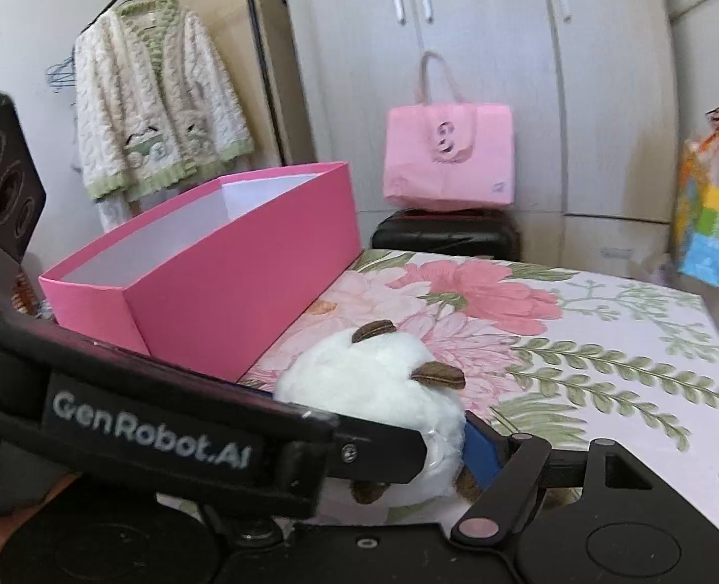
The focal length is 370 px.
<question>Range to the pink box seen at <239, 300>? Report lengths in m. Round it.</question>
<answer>Close to 0.26 m.</answer>
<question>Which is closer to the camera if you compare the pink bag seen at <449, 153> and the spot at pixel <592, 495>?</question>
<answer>The nearer one is the spot at pixel <592, 495>.</answer>
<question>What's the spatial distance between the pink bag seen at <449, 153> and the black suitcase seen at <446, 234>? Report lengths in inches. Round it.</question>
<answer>My estimate is 8 in.</answer>
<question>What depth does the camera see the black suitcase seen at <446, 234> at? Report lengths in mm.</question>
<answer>Close to 841 mm.</answer>
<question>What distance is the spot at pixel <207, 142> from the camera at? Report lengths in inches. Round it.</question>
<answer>That's 42 in.</answer>
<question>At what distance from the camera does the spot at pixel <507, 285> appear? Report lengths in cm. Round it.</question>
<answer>33 cm or so.</answer>
